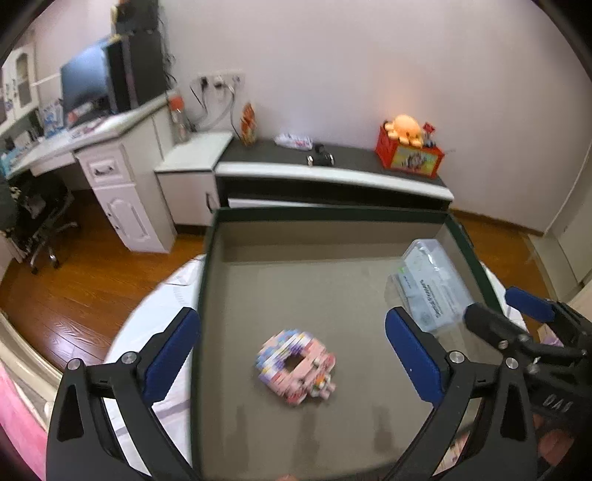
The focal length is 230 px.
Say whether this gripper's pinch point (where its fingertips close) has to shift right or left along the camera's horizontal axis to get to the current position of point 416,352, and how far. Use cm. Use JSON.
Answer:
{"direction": "right", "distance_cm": 5.1}

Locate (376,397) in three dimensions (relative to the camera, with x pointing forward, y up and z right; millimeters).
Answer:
(154, -133, 75)

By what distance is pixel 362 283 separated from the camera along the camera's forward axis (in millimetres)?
232

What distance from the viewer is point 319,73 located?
885 mm

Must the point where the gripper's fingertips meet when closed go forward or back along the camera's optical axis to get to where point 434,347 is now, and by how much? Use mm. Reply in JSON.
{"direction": "back", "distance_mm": 61}

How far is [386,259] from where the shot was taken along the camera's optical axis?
25.4 centimetres

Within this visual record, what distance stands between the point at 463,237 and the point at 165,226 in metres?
1.23

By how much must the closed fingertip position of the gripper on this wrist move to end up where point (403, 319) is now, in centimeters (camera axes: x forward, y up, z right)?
(-3.8, -0.1, 5.3)

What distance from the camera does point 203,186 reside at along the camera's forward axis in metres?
0.97

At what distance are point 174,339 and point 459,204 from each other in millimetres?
1952

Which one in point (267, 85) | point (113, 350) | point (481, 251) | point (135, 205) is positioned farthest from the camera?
point (481, 251)

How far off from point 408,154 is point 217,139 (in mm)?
986

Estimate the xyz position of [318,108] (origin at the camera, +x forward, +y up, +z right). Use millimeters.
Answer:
(1035, 704, 144)

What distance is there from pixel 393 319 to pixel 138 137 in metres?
1.04

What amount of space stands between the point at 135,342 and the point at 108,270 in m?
1.23

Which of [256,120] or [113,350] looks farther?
[256,120]

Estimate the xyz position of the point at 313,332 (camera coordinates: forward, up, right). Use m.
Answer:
(0.196, -0.081, 0.021)

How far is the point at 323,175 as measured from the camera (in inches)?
37.24

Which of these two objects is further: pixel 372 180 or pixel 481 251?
pixel 481 251

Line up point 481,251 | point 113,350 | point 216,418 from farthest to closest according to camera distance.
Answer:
point 481,251 > point 113,350 > point 216,418

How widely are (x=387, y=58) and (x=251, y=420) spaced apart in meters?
1.34

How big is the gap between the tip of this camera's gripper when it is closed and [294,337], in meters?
0.05

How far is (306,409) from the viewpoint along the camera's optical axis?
0.15 m

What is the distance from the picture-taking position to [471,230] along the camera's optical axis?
4.593 ft

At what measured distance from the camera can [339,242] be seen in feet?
0.86

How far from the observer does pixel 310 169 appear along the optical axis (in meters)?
0.97
